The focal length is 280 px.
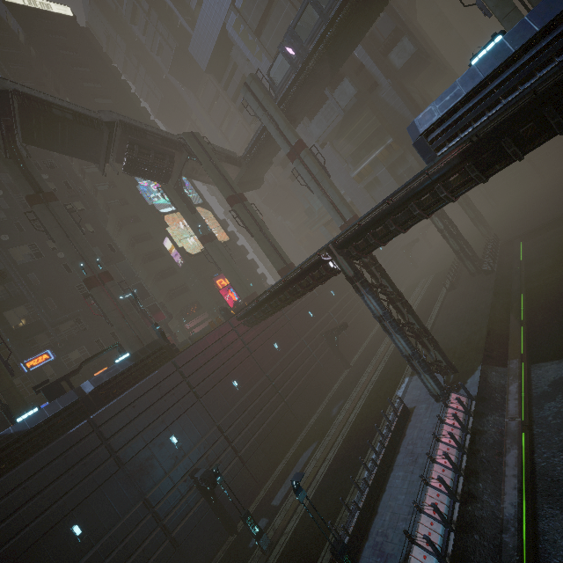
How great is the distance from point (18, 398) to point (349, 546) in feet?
73.1

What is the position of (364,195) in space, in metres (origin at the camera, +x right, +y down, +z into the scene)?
(11.58, -11.95, 39.22)

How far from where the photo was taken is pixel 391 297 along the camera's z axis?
19.5 metres

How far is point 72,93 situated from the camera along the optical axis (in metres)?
38.9

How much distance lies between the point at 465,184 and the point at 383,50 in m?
32.8

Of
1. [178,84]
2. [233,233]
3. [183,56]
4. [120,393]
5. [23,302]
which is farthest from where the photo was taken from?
[178,84]

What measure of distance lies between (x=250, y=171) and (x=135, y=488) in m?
33.3

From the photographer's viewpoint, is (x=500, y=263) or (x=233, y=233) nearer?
(x=500, y=263)

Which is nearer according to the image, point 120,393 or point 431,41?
point 120,393

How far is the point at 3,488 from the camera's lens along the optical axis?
47.2 ft

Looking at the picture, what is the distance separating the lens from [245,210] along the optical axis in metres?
28.8

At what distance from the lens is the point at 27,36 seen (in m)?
38.7

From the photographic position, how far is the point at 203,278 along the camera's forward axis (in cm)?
3812

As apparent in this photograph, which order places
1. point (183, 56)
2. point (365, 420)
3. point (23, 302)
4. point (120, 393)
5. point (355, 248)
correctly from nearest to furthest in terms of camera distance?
point (355, 248) < point (120, 393) < point (365, 420) < point (23, 302) < point (183, 56)

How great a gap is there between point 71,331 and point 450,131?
35.2m

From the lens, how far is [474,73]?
10.4m

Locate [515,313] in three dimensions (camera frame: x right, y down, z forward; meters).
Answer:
(17.80, 2.44, 21.38)

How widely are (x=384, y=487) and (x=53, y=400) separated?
21.9 meters

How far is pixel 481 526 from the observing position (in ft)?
36.3

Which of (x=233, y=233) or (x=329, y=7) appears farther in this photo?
(x=233, y=233)

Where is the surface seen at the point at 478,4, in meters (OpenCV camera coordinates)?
(11.83, -16.65, 16.94)

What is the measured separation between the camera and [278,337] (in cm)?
2841

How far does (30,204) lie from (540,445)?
3856cm
